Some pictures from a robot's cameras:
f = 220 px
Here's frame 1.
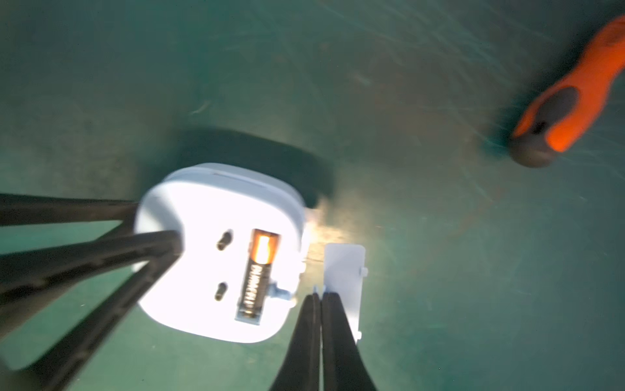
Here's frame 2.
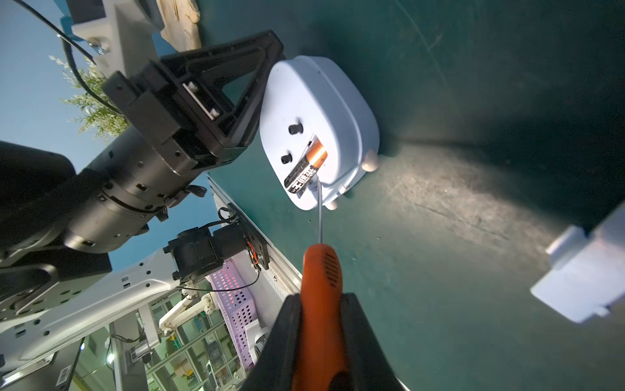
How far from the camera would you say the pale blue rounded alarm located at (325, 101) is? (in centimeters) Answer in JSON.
{"result_cm": 12.9}
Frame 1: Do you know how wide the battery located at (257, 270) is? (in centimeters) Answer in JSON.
{"result_cm": 1.3}
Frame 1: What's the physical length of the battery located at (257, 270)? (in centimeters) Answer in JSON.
{"result_cm": 5.2}
